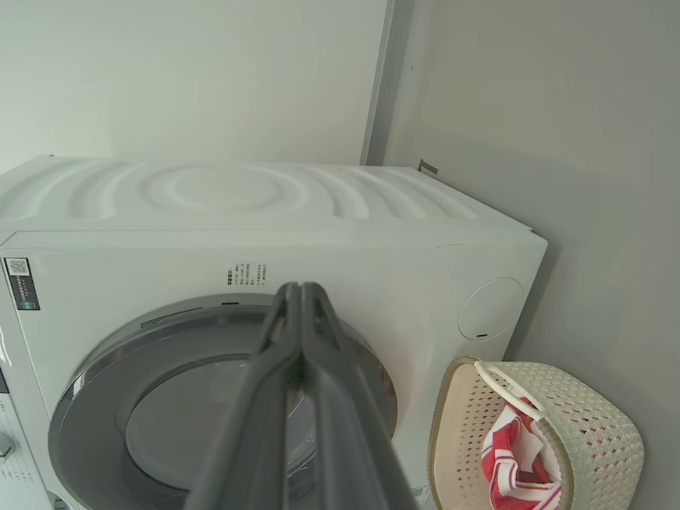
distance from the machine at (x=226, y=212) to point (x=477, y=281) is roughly 329 millimeters
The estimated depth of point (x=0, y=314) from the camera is 355 millimeters.
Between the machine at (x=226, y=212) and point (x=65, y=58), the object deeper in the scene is point (x=65, y=58).
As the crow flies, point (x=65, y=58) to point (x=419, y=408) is 934 millimeters.
